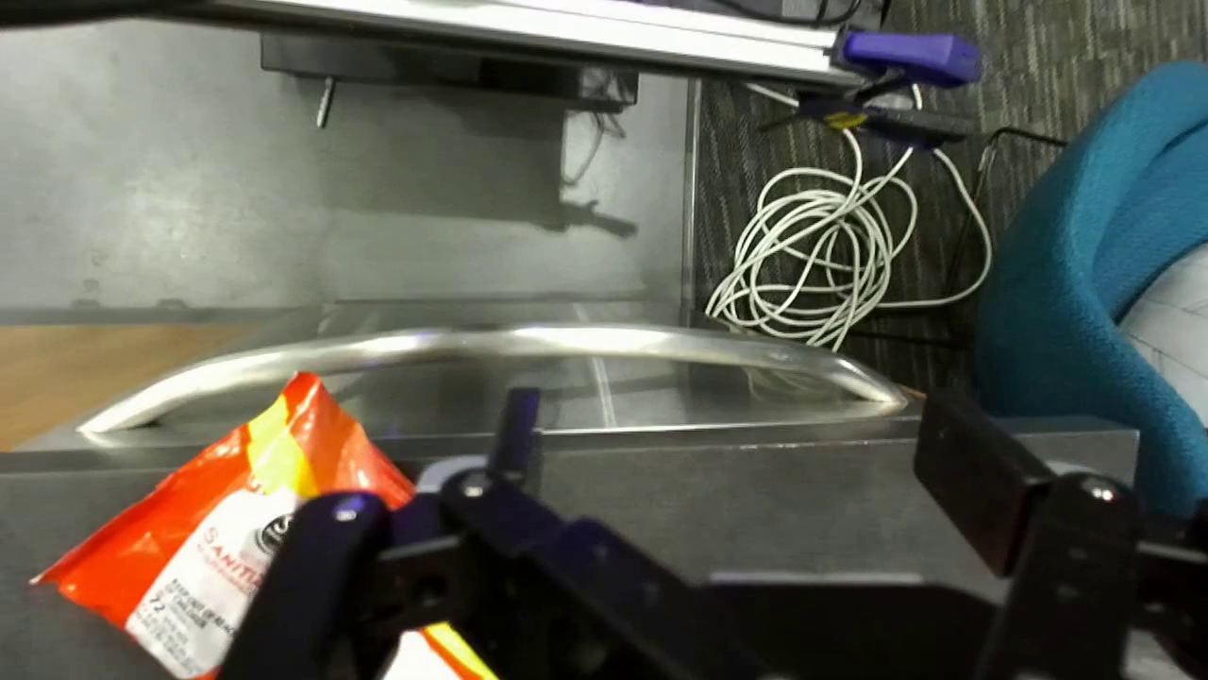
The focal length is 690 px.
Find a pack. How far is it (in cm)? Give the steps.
Position in the image: (226, 550)
Opposite edges: (121, 629), (358, 424)
Apparent size = sqrt((358 - 121)^2 + (629 - 424)^2) = 313 px
True size ≈ 14.3 cm
Depth = focal length * true size / apparent size = 690 * 14.3 / 313 = 31.5 cm
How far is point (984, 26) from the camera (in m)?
1.462
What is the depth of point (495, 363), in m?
0.542
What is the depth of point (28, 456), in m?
0.365
